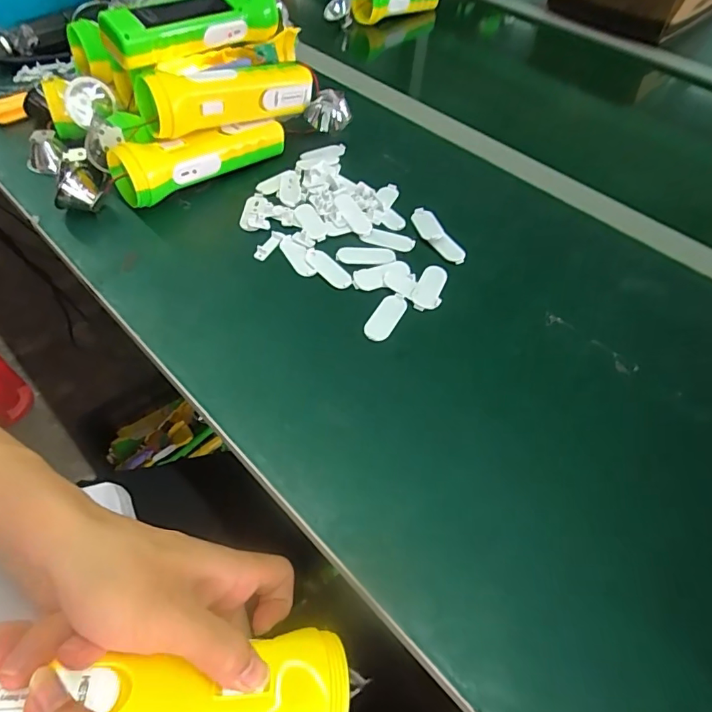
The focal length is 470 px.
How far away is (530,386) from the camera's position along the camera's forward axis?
0.34 m

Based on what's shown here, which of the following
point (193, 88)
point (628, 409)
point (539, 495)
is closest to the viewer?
point (539, 495)

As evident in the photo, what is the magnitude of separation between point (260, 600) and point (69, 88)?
0.48 metres

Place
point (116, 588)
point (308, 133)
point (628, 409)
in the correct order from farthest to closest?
1. point (308, 133)
2. point (628, 409)
3. point (116, 588)

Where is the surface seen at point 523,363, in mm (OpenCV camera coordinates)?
(126, 6, 355)

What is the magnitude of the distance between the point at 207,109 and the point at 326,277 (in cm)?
18.7

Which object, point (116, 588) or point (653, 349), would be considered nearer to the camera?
point (116, 588)

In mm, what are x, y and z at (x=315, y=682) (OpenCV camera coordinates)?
(-20, 161, 233)

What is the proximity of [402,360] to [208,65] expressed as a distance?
349 millimetres

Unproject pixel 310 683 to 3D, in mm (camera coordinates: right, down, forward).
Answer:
(-22, 161, 232)

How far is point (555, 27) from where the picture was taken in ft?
2.93

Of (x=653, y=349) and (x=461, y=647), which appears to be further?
(x=653, y=349)

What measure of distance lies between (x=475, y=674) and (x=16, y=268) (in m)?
1.81

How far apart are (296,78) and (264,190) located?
0.12m

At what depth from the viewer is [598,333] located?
36.9 centimetres

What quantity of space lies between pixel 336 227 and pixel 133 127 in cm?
20.2

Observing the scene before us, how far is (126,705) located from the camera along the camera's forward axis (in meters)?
0.20

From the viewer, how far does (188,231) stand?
0.42 metres

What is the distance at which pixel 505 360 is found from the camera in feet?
1.16

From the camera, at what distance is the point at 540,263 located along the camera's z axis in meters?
0.41

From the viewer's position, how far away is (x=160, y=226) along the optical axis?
418 mm

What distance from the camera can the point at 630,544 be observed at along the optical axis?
28.5 cm

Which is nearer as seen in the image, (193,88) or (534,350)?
(534,350)
